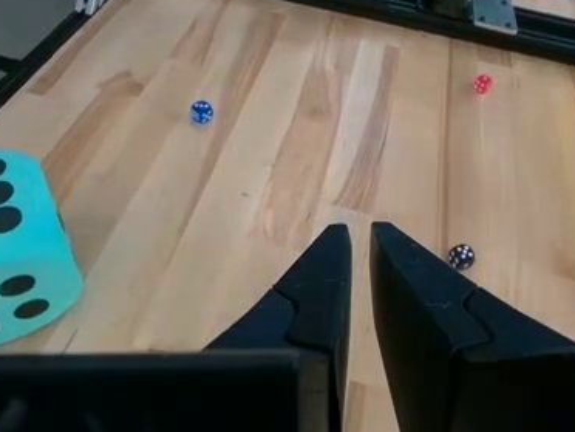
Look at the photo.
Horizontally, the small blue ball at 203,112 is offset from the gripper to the left.
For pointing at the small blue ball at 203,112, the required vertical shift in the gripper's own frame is down.
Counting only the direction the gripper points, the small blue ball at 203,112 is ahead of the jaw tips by 13 in.
